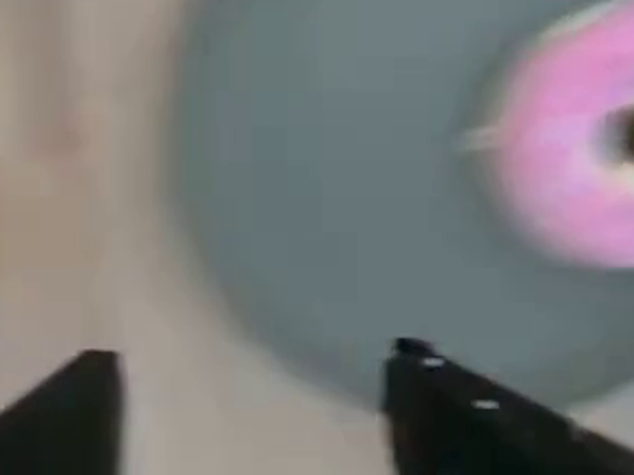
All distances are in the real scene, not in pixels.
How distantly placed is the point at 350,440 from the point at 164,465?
74 millimetres

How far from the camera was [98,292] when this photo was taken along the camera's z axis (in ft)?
0.865

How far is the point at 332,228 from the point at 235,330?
0.053 m

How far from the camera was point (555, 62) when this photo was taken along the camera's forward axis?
22.1 centimetres

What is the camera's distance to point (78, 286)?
263mm

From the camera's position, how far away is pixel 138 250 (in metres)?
0.261

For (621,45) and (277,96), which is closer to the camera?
(621,45)

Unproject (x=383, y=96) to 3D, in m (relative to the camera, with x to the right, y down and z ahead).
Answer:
(0.021, -0.048, 0.253)

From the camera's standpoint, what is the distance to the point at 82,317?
0.870 ft

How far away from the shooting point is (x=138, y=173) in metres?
0.256

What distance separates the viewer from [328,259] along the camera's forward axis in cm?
26.1

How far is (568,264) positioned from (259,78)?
123 millimetres

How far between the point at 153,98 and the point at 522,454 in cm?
20.9

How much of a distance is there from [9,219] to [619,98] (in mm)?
208

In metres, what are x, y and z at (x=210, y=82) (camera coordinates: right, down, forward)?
(-0.038, -0.054, 0.247)

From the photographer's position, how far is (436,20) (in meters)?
0.249

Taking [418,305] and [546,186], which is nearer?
[546,186]

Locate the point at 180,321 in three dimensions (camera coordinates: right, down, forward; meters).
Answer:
(-0.053, 0.032, 0.266)

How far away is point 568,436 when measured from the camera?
0.247ft

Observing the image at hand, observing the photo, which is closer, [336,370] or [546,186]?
[546,186]

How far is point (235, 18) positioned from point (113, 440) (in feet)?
0.609
